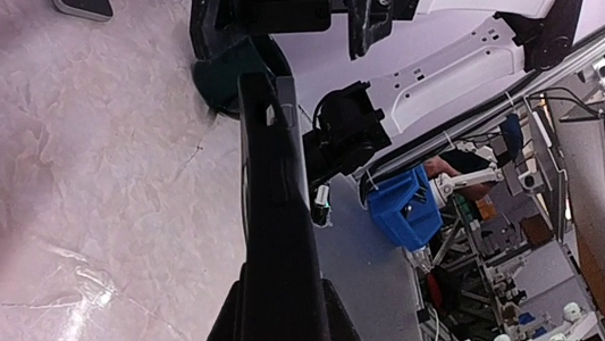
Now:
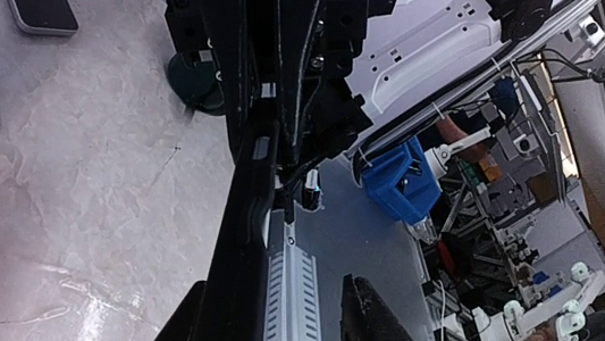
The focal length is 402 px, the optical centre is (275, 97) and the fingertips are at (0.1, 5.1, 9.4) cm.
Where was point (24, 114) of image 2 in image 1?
[53, 92]
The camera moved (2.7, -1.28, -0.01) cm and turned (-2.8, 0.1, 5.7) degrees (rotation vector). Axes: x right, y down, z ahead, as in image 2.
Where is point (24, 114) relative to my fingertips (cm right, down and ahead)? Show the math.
Match in image 1: (53, 92)
Lens distortion: too large to triangulate
Estimated depth: about 26.1 cm
Right of the camera: about -18.9 cm
Down from the camera: about 1.3 cm
From the fingertips = (right, down, depth) - fingertips = (-18.9, 1.3, 26.1) - (0.1, 5.1, 9.4) = (-19.0, -3.8, 16.7) cm
Between the fingers? no
